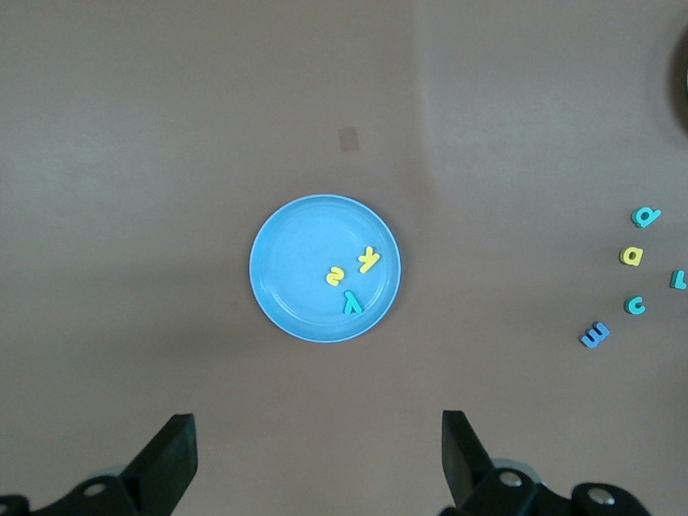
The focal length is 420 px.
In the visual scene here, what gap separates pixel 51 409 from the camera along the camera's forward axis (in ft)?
1.97

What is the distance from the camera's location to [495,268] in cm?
57.5

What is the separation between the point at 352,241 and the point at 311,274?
7.2 centimetres

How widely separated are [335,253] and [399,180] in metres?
0.13

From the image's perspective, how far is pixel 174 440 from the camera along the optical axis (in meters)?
0.13

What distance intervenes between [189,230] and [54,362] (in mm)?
279

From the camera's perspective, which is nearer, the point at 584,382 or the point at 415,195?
the point at 415,195

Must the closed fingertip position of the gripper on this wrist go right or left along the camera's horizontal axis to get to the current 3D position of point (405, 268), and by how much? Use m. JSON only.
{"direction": "right", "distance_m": 0.090}

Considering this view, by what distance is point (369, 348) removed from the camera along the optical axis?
1.939 ft

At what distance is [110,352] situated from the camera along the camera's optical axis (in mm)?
588

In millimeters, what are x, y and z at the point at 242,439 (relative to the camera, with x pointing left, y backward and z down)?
(155, -611, 260)

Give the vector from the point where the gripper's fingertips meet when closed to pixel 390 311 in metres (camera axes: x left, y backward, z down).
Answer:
(-0.071, -0.418, 0.005)

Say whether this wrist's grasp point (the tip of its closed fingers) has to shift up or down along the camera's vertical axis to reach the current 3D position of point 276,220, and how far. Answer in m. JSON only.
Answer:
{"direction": "up", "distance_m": 0.117}

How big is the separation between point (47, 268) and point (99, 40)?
1.011ft

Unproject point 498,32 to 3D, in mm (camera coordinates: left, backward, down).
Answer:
(-192, -525, -292)

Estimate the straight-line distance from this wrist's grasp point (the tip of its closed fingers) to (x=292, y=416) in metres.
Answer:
0.48

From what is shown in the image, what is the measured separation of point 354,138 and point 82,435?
1.907 feet

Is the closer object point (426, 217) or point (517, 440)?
point (426, 217)

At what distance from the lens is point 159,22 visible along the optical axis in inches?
20.40

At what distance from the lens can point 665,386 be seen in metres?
0.61

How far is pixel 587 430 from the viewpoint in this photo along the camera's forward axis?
616 millimetres

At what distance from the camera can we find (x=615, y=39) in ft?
1.73

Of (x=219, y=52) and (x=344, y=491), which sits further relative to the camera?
(x=344, y=491)

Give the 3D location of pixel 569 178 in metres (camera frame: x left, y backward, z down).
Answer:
(-0.298, -0.556, -0.113)

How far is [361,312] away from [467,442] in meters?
0.45
